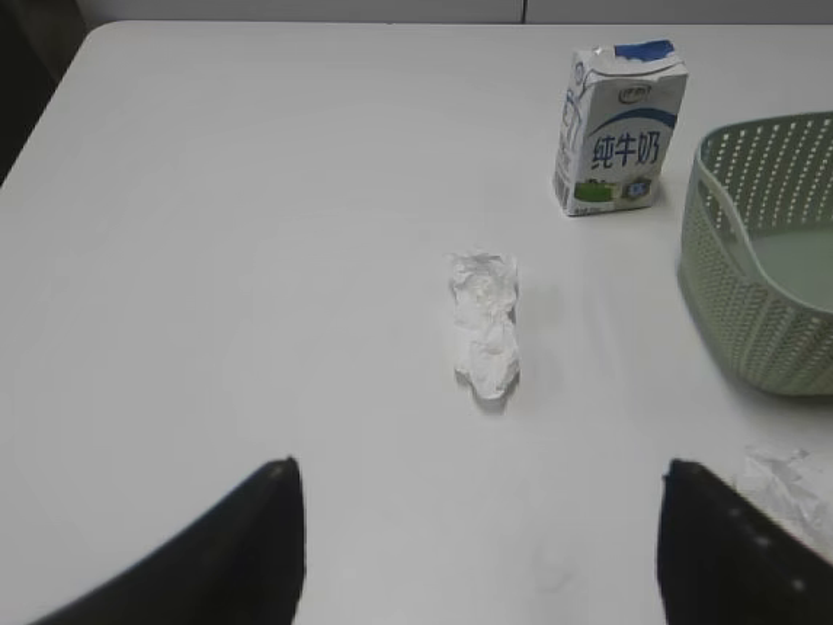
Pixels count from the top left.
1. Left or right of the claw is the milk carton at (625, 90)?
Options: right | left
right
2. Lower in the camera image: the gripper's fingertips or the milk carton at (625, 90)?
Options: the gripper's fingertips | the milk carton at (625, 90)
the gripper's fingertips
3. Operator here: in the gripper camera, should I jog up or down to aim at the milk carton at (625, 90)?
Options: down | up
up
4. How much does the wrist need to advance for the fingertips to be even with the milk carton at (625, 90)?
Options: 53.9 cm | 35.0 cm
35.0 cm
